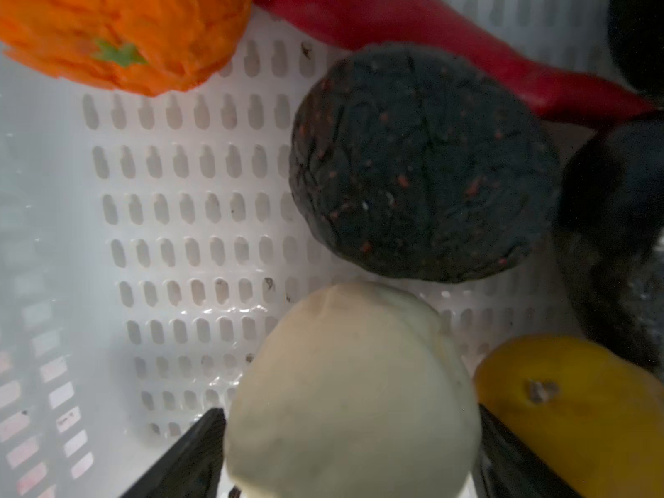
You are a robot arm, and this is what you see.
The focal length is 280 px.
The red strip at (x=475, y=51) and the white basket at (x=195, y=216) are 0.11 m apart.
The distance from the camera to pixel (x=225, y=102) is 0.10 m.
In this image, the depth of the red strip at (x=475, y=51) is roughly 0.08 m.
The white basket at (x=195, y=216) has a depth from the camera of 0.11 m.
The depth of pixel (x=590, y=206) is 0.08 m.
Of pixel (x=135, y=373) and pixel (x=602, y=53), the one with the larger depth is pixel (x=135, y=373).
